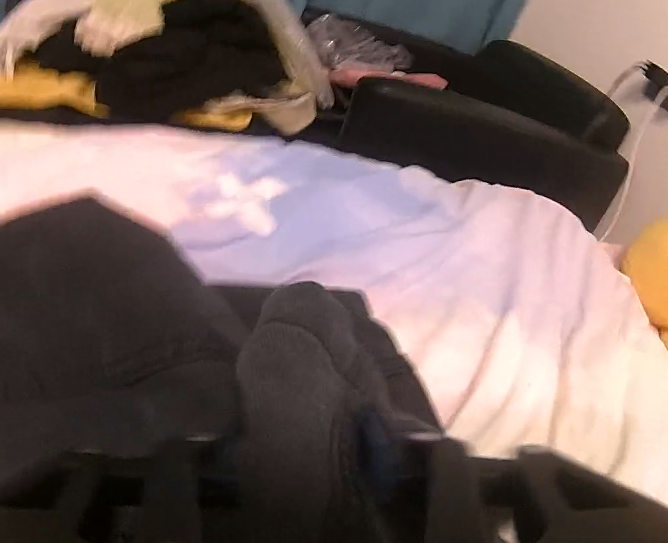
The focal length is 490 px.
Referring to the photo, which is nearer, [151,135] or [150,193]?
[150,193]

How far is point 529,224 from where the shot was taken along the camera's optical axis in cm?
45.8

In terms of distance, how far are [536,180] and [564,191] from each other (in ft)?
0.327

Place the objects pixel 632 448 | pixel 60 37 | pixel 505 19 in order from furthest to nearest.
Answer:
pixel 505 19
pixel 60 37
pixel 632 448

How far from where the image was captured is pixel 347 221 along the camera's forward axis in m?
0.349

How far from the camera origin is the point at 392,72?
1.248m

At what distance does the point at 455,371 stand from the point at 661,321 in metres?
0.394

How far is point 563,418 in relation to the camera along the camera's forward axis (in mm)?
278

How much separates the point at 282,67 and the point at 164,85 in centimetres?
26.6

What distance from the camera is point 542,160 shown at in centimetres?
88.6

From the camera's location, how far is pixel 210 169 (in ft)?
1.156

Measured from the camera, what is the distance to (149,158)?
34.3cm

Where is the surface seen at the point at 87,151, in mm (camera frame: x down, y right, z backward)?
(-93, -183, -326)

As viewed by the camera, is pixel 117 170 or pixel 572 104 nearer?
pixel 117 170

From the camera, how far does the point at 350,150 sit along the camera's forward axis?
0.820 m

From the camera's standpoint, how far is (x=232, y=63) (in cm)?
85.5

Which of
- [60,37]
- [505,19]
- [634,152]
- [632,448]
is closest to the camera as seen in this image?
[632,448]

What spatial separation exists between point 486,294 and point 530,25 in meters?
1.442

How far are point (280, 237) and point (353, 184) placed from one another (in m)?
0.102

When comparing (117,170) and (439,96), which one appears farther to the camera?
(439,96)

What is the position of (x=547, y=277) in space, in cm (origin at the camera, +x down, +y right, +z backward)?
(0.3, 18.3, -39.3)

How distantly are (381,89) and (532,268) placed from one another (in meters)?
0.463

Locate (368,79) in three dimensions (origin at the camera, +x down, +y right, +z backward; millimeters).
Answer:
(-318, 58, -768)
